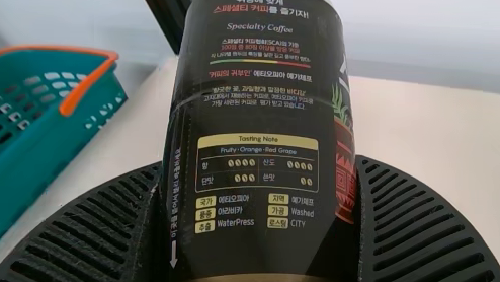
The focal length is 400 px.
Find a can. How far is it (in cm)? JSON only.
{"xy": [258, 257], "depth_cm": 8.8}
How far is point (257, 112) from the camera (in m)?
0.101
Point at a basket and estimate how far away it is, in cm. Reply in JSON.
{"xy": [37, 101], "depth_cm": 64.6}
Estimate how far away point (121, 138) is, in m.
0.485
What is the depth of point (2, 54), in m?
0.598
